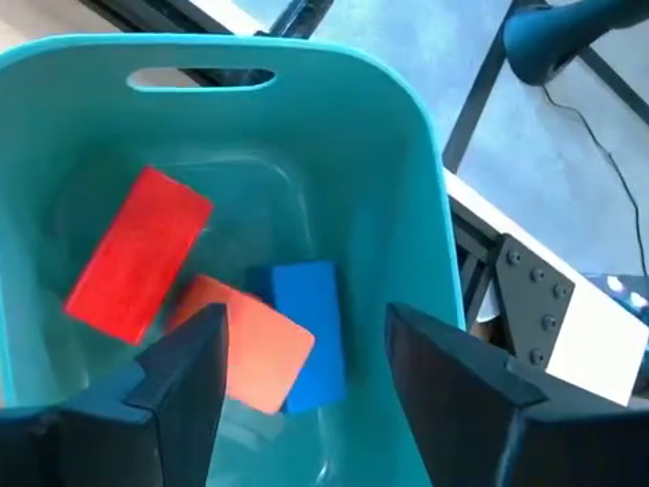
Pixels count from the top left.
Query: If the arms must not cross, with one working from the image's left and the other from its right, which object goes to the right arm, the red bar or the blue block @ (306,325)?
Result: The blue block
Query: After rotating the image a quarter turn to the right, would the blue block @ (306,325) sit below or above the red bar?
Result: Below
Query: Hit the teal bin @ (431,202) sideways toward the farthest side edge of the frame. Which way is that, right or left?
Result: Left
Query: Would a person facing the camera need to reach to their left to get the teal bin @ (431,202)?
Result: Yes
